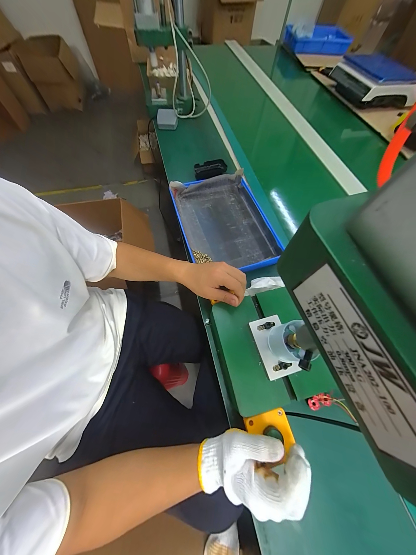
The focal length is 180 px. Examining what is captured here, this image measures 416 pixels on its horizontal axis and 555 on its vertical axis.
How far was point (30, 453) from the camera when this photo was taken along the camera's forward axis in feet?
0.778

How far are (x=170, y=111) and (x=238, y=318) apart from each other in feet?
2.727

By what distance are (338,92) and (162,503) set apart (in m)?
1.605

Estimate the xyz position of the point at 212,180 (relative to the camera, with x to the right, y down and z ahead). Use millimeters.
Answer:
(15, -299, 549)

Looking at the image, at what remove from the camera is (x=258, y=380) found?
30.1 cm

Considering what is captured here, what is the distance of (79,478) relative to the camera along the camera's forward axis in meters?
0.287

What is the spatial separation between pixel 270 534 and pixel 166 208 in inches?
57.92

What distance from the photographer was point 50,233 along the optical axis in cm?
24.7

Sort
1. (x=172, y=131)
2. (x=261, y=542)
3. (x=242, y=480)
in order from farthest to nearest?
(x=172, y=131) → (x=261, y=542) → (x=242, y=480)

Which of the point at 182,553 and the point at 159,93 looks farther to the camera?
the point at 159,93

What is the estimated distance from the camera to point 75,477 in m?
0.289

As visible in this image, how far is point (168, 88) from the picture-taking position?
723mm

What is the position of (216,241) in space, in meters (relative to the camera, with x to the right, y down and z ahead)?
(0.023, -0.098, 0.491)

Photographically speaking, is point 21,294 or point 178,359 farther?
point 178,359

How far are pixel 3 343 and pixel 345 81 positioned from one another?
1388 mm

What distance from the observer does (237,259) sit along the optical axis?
470mm

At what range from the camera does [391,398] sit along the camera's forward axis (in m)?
0.066

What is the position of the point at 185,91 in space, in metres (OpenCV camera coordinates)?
(-0.093, -0.758, 0.730)

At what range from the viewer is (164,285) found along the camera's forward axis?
47.99 inches

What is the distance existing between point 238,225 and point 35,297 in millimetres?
462

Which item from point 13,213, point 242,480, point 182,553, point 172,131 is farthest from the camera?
point 172,131

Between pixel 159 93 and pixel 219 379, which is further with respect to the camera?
pixel 159 93

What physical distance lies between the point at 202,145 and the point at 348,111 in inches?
36.39
